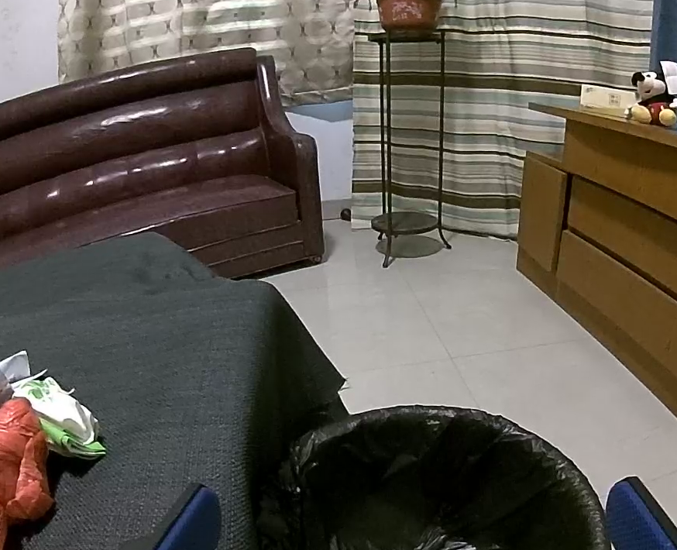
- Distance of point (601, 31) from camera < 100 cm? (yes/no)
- no
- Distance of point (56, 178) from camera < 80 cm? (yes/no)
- no
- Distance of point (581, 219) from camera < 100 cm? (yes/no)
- no
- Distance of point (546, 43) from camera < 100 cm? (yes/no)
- no
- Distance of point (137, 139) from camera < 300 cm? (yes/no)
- yes
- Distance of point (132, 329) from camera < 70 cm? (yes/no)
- yes
